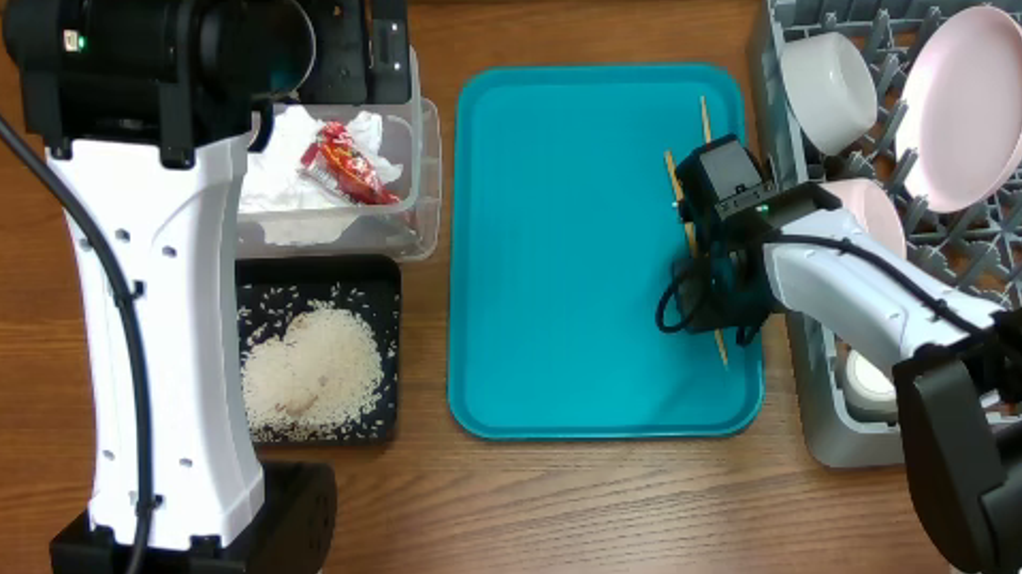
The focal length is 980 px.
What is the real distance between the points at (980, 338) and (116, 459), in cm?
42.3
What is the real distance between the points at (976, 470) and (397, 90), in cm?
37.7
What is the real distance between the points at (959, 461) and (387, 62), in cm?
37.9
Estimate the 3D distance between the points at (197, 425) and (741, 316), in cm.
53.8
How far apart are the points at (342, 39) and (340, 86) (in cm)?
2.5
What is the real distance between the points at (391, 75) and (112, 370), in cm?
24.0
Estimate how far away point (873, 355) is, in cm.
58.2
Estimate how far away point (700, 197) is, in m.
0.770
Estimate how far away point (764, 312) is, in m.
0.857
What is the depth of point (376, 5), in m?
0.553
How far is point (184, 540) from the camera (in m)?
0.423
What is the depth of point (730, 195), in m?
0.743
